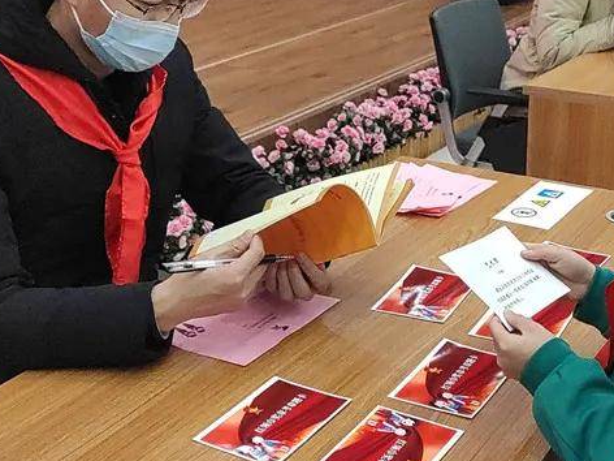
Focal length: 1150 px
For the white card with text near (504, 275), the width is nine centimetres.
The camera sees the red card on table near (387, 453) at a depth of one hundred eighteen centimetres.
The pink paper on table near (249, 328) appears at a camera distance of one hundred forty-two centimetres.
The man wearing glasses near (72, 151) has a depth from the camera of one hundred fifty-two centimetres.
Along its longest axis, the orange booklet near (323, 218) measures twenty-eight centimetres.
